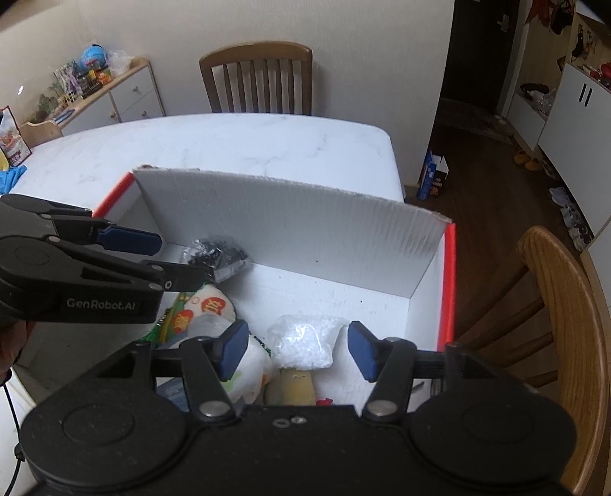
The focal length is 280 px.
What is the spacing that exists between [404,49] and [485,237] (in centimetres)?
100.1

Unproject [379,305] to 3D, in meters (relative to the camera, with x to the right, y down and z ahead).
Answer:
(0.076, 0.042, 0.258)

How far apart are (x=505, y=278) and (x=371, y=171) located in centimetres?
27.9

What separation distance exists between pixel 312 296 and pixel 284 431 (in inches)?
8.58

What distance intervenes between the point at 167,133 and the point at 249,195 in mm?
408

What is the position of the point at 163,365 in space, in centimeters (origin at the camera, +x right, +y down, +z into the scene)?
(-4.5, 3.5, 8.2)

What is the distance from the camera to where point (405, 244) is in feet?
0.678

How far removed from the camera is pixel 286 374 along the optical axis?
0.660ft

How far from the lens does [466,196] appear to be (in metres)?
1.441

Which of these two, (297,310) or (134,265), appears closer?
(134,265)

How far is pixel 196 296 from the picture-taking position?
0.743 feet

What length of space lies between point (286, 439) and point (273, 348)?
170 millimetres

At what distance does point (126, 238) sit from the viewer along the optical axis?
18.0 centimetres

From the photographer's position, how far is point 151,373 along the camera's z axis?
72 millimetres

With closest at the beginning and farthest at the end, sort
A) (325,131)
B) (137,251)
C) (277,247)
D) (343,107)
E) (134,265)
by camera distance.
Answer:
(134,265), (137,251), (277,247), (325,131), (343,107)

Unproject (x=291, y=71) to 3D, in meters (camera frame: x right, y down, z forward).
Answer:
(-0.030, -0.740, 0.936)

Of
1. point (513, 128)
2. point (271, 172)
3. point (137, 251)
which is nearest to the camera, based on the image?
point (137, 251)

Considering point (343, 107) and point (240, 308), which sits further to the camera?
point (343, 107)

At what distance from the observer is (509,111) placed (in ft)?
6.225

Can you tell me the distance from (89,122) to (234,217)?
1.005 meters

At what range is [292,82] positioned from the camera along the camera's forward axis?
3.202ft

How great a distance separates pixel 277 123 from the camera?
46.7cm

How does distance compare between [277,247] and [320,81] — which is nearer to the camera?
[277,247]
